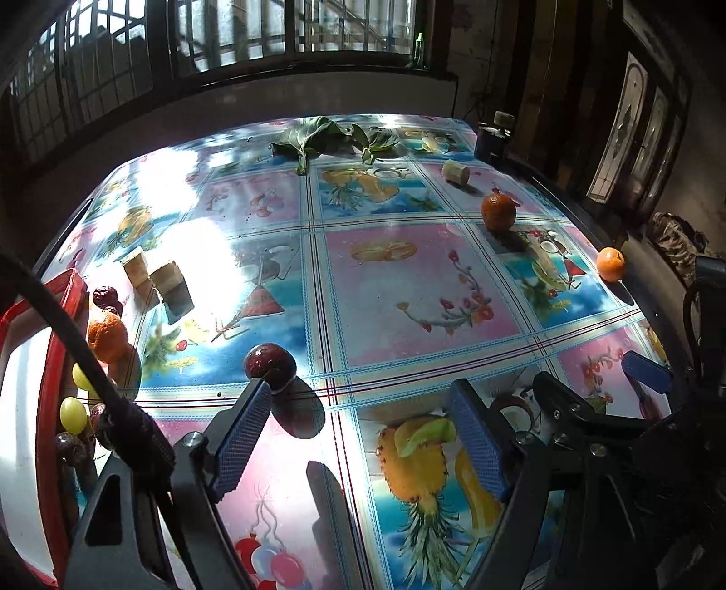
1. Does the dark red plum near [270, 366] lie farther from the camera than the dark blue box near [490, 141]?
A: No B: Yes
A
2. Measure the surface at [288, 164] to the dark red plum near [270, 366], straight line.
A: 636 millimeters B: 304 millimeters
B
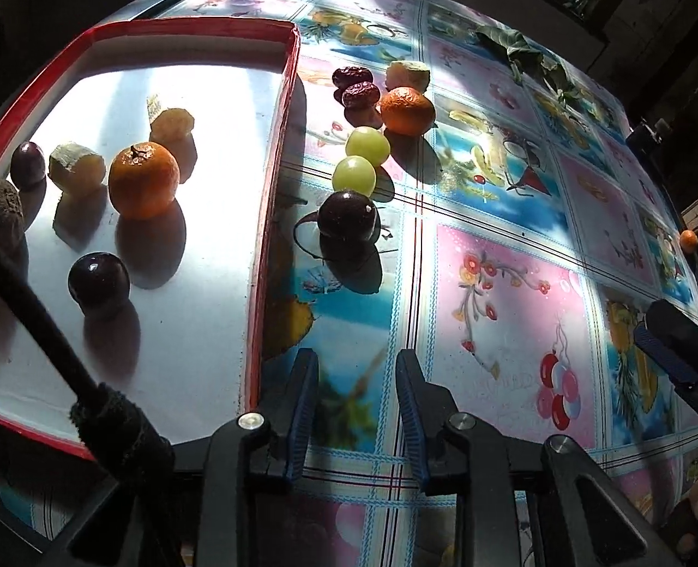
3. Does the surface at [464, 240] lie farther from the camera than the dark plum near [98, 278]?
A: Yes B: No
A
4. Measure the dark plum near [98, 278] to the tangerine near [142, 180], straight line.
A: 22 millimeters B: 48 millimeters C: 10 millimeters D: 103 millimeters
B
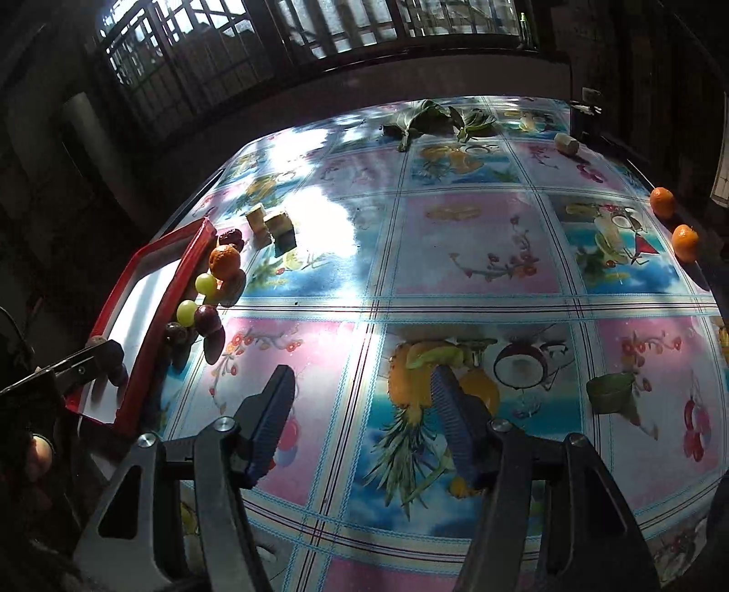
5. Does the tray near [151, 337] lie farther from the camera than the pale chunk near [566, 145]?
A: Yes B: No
B
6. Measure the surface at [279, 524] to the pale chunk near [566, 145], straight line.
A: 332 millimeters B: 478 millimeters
B
